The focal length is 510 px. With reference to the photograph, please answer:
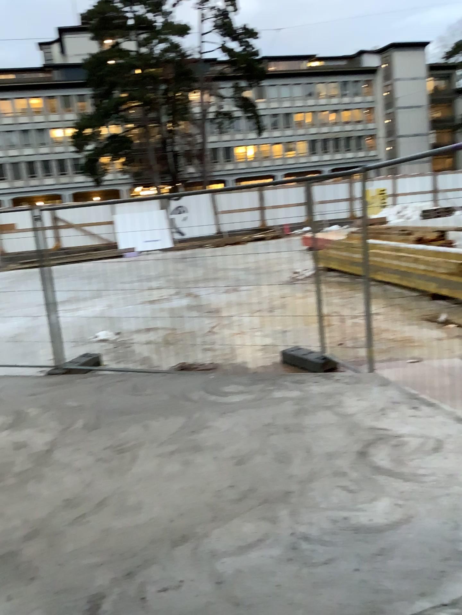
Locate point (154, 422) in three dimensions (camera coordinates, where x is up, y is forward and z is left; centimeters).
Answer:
(-91, 381, 57)

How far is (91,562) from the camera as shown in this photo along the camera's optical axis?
220cm

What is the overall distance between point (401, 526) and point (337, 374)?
2269mm

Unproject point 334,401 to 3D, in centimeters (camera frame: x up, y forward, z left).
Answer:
(-75, 378, -77)

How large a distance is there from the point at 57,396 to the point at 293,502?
2967mm

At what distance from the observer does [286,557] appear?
208 centimetres

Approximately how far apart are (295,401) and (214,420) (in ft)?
2.15

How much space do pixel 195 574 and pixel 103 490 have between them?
100 centimetres

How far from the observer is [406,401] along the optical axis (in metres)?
3.57

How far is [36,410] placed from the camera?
4.41 m

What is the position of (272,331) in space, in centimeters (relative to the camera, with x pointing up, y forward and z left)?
(-29, 487, -40)

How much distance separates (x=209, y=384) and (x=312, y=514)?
2.31m

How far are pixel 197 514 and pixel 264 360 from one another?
244 centimetres

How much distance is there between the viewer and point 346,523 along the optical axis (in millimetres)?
2248

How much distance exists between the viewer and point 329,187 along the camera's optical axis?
4469mm

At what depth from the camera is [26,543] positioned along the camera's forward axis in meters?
2.44

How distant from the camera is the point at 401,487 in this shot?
8.17ft

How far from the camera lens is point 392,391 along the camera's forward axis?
3.82 metres
